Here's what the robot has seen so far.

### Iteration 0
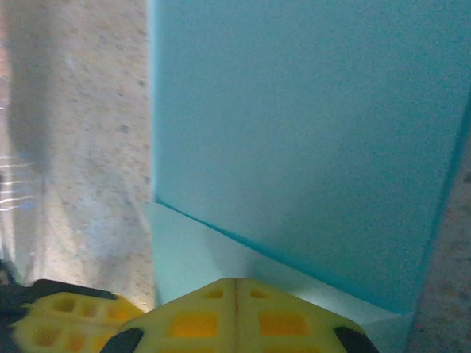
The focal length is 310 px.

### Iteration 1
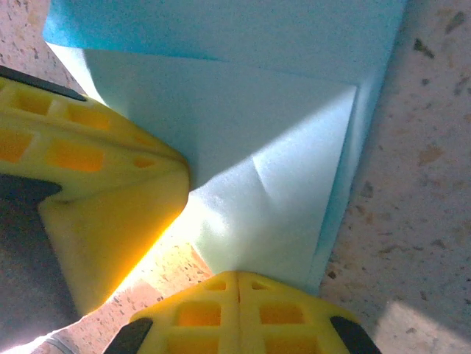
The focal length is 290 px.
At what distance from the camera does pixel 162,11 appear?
About 70 millimetres
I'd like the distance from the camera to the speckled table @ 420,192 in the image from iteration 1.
About 58 millimetres
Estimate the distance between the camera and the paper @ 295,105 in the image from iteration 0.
About 82 millimetres
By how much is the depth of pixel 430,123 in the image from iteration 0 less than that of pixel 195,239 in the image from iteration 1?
33 millimetres
